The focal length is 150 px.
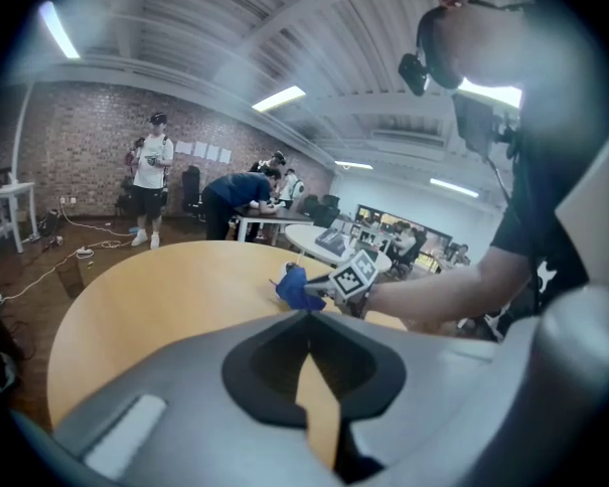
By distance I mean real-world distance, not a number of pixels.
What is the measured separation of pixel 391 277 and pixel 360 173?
3441 mm

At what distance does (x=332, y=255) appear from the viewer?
97.4cm

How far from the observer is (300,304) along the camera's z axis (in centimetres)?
41.2

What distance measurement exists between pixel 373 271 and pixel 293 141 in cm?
449.3

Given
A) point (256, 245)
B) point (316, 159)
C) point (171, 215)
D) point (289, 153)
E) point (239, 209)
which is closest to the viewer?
point (256, 245)

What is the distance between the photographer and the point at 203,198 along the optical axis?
1193 millimetres

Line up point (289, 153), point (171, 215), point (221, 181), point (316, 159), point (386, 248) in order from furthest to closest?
1. point (316, 159)
2. point (289, 153)
3. point (386, 248)
4. point (171, 215)
5. point (221, 181)

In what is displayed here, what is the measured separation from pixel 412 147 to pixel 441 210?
8.127ft

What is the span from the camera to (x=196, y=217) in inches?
108.20

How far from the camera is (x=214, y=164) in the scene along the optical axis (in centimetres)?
257.3

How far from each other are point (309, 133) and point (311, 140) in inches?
9.83

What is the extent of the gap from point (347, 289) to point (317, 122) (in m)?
3.976

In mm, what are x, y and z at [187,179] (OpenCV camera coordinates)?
(-1931, -1053, 2022)

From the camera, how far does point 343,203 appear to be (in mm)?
5058

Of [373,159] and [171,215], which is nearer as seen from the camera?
[171,215]

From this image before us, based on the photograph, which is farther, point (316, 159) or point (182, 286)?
point (316, 159)

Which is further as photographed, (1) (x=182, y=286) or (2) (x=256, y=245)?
(2) (x=256, y=245)

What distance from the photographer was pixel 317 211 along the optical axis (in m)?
2.395

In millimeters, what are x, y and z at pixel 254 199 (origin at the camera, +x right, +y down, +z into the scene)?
(-514, -447, 1470)

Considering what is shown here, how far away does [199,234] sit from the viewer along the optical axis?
2.284 metres

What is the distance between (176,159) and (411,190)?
578.3 centimetres

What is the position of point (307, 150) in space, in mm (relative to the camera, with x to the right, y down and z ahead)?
(99, -2838, 4177)

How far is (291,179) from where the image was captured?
308.8 centimetres
